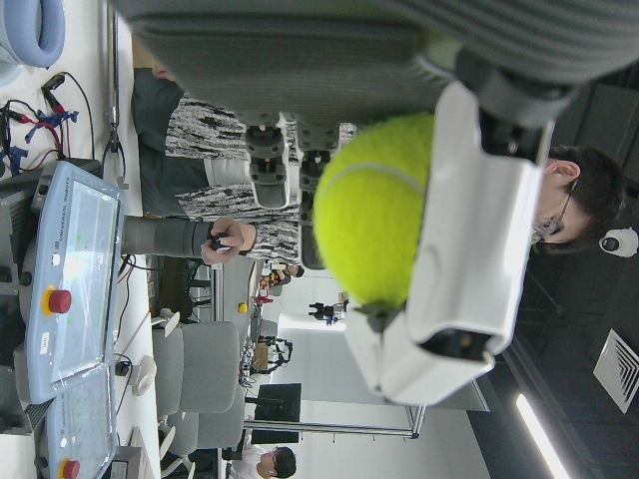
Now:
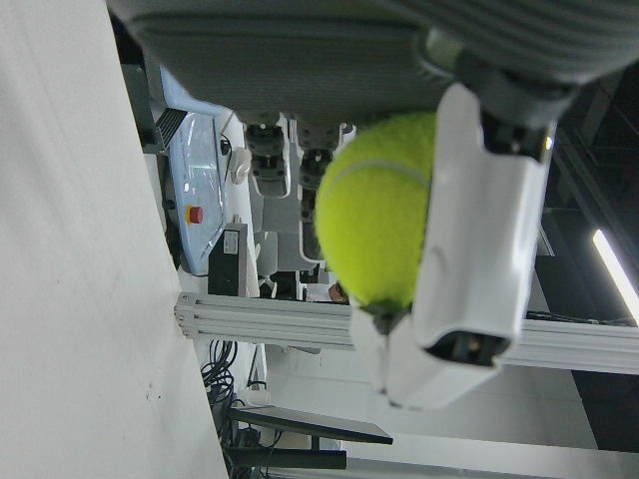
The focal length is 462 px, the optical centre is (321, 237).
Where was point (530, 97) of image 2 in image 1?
on the gripper
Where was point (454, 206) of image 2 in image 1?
moved
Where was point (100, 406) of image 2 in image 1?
out of view
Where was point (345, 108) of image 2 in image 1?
on the gripper
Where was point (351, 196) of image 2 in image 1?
moved
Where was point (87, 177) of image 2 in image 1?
out of view
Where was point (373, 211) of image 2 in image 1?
moved
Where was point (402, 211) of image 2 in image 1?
moved
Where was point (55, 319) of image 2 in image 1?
out of view
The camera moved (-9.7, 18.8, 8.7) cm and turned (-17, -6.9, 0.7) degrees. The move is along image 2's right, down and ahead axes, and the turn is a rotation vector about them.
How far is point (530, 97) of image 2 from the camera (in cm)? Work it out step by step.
In image 1: it moves with the camera, so can't triangulate
Estimated depth ≈ 6.9 cm
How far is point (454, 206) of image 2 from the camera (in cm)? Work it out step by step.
In image 1: it moved, so can't triangulate
Estimated depth ≈ 7.8 cm
